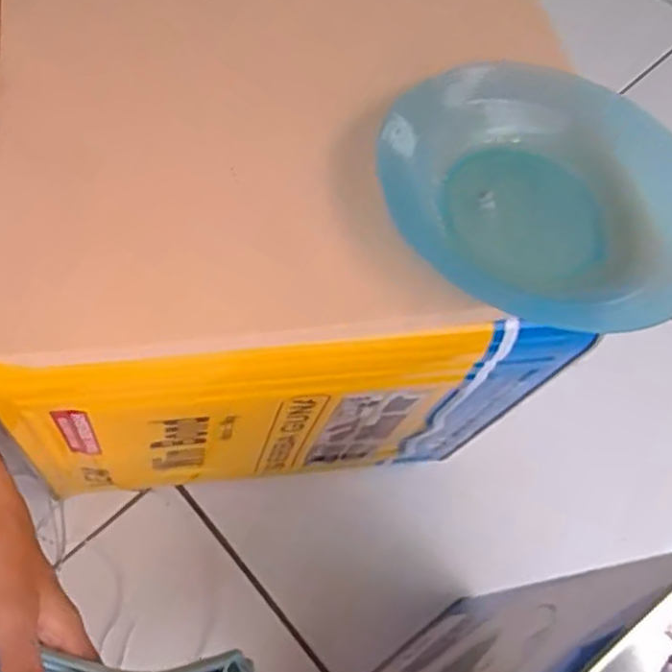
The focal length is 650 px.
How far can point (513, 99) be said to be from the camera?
289 mm

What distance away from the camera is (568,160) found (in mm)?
290

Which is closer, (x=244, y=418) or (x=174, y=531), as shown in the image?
(x=244, y=418)

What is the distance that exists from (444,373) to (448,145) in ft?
0.331

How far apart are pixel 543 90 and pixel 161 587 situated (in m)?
0.359

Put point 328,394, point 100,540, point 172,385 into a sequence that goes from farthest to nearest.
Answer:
1. point 100,540
2. point 328,394
3. point 172,385

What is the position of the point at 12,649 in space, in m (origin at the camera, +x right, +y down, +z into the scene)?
(-0.126, 0.120, 0.254)

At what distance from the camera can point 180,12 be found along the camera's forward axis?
0.319 metres

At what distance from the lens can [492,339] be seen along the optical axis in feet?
0.931

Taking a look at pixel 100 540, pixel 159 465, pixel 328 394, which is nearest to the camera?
pixel 328 394

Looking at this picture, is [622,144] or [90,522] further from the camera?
[90,522]

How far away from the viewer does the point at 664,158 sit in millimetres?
278

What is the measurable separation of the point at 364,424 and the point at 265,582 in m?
0.147

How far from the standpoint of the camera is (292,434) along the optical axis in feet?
1.180

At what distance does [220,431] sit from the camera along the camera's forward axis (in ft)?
1.093

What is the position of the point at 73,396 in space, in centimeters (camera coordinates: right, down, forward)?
(-10.8, 2.4, 25.8)

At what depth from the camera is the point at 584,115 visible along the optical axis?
0.284m

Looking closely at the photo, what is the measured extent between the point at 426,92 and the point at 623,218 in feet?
0.313

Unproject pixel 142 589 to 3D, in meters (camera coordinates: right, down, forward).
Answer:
(-0.123, 0.156, 0.417)

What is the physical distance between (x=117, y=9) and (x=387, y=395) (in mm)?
247

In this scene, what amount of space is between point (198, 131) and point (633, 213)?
8.29 inches

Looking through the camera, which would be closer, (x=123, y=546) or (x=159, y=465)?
(x=159, y=465)

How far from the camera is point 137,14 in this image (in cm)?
31.8
